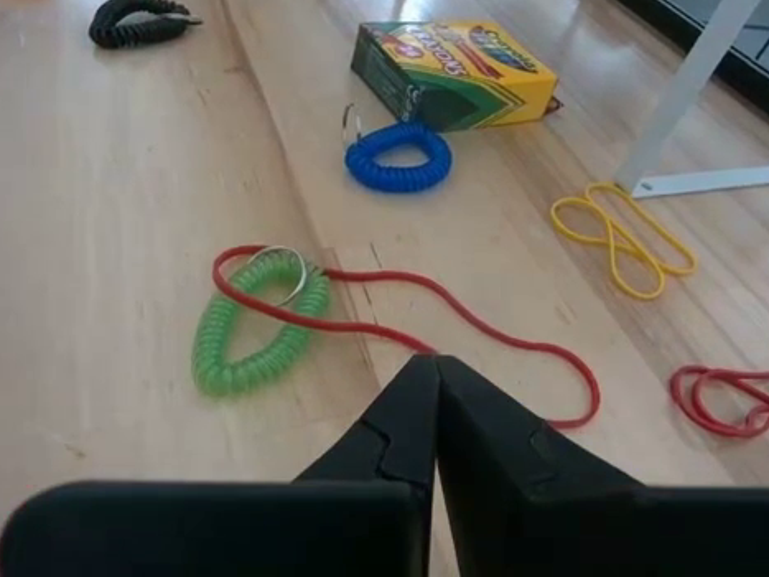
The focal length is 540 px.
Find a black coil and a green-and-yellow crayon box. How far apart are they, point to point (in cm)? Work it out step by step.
Black coil: at (116, 35), depth ≈ 27.7 cm
Green-and-yellow crayon box: at (452, 73), depth ≈ 28.2 cm
Gap across the image ≈ 17.7 cm
Depth gap = 28.2 − 27.7 = 0.5 cm
Total distance = √(gap across the image² + depth gap²) = √(17.7² + 0.5²) = 17.7 cm
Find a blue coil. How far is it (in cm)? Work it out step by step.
Location: (392, 180)
Opposite edges: (346, 158), (452, 158)
Size in the image = 452 − 346 = 106 px
Actual size ≈ 5.3 cm
Distance = focal length × actual size ÷ size in the image = 540 × 5.3 ÷ 106 = 27.0 cm
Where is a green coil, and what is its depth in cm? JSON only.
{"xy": [224, 378], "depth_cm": 16.7}
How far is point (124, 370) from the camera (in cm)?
16.5
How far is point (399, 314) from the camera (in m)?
0.20
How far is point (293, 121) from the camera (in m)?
0.27
